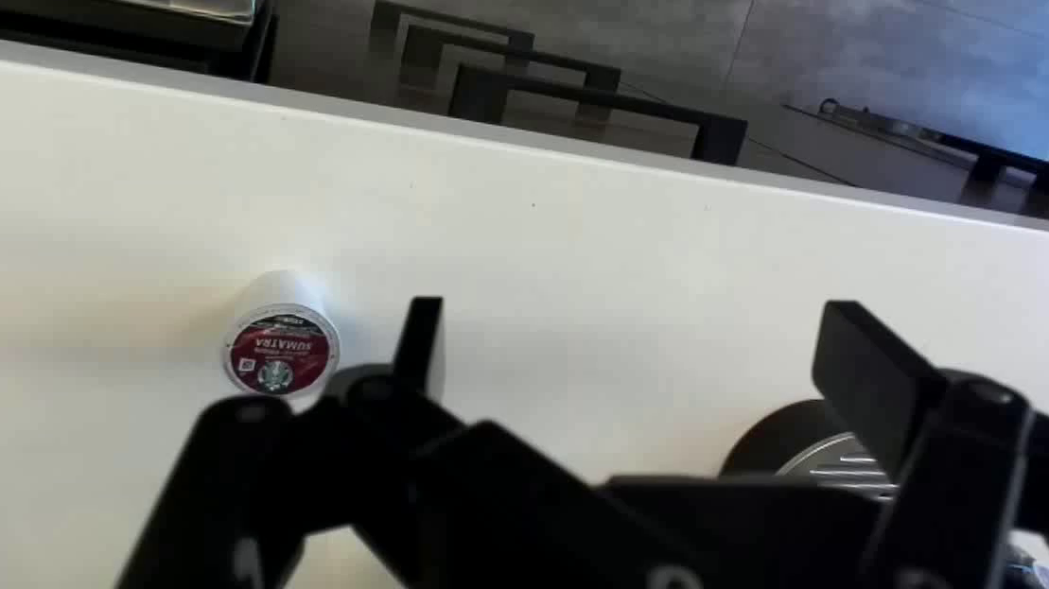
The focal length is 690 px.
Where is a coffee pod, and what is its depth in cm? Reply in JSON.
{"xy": [283, 347], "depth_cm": 31.0}
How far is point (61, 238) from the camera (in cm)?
30.7
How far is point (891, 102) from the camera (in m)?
1.344
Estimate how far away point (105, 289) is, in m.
0.320
